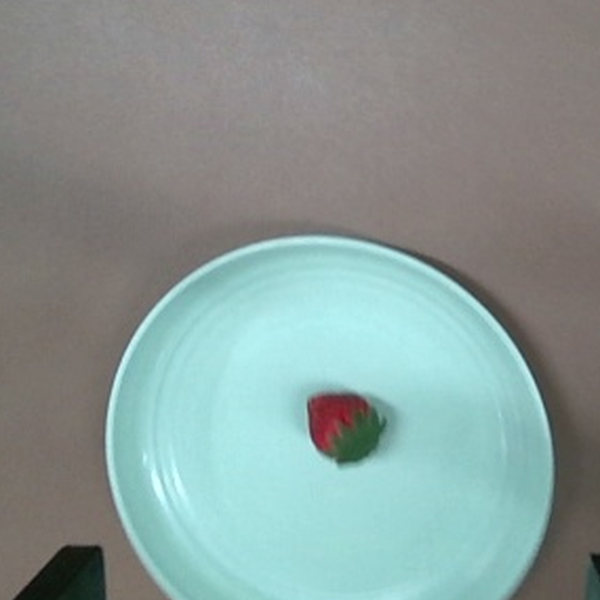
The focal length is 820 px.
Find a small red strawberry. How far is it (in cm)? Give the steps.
Location: (346, 428)
Opposite edges: (310, 428), (384, 428)
Apparent size = 384 - 310 = 74 px
True size: about 3.2 cm
Distance = focal length * true size / apparent size = 820 * 3.2 / 74 = 35.5 cm
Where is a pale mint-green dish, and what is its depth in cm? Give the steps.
Location: (318, 565)
Opposite edges: (108, 454), (552, 454)
Apparent size = 552 - 108 = 444 px
True size: about 19.8 cm
Distance = focal length * true size / apparent size = 820 * 19.8 / 444 = 36.6 cm
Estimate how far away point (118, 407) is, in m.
0.365
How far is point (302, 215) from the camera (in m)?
0.365
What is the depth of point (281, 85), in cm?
35.6
